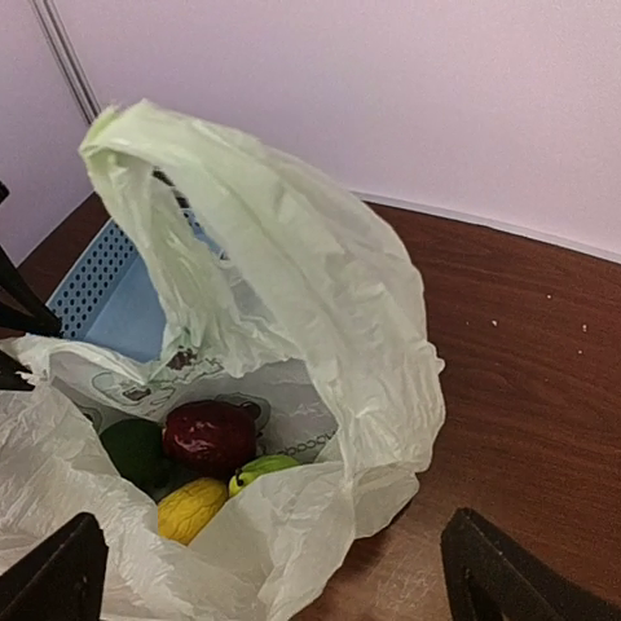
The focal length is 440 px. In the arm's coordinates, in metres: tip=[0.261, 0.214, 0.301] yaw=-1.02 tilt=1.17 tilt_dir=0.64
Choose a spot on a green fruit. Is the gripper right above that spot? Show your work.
Green fruit: pixel (133, 446)
Where the gripper would land: (350, 607)
Error right in the image ≈ -0.178 m
Error up in the image ≈ 0.141 m
Image right, in the arm's axes = (cos(yaw), sin(yaw)) = (cos(-1.02), sin(-1.02)) = (0.523, -0.852)
Image up, in the arm's axes = (-sin(yaw), cos(yaw)) = (0.852, 0.523)
Move = error right * image right + error up * image up = -0.178 * (0.523, -0.852) + 0.141 * (0.852, 0.523) = (0.027, 0.225) m
Target = tip + move = (0.261, 0.214) + (0.027, 0.225) = (0.288, 0.439) m
Distance to move = sqrt(0.027^2 + 0.225^2) = 0.227 m
Lined up (within 0.02 m)? 0.227 >= 0.02, so no
